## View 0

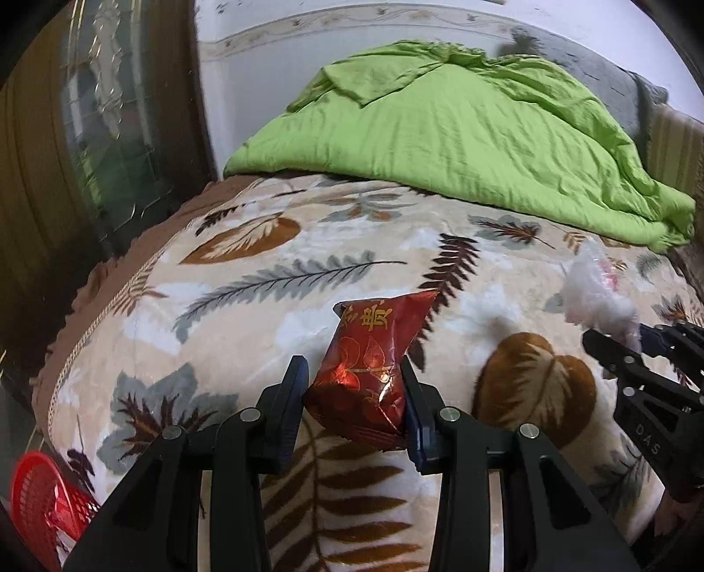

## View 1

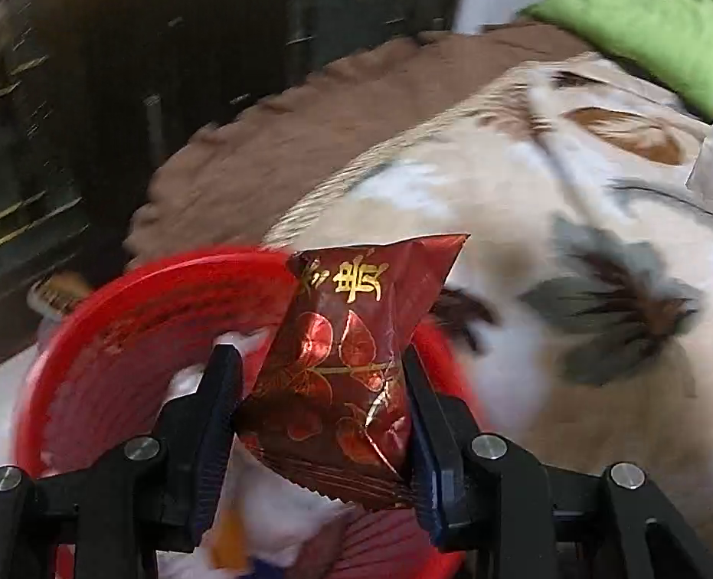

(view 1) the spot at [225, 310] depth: 0.263 meters.
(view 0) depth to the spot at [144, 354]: 0.194 meters.
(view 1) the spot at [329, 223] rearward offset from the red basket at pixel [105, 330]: 0.080 meters.
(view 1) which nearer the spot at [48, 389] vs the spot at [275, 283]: The spot at [48, 389].
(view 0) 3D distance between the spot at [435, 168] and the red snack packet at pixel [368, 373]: 0.478 meters.
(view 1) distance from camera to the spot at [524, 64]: 0.513 meters.
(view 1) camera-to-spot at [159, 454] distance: 0.075 meters.
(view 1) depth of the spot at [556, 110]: 0.429 meters.
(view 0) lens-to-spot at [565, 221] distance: 0.403 meters.
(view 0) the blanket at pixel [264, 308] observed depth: 0.248 meters.
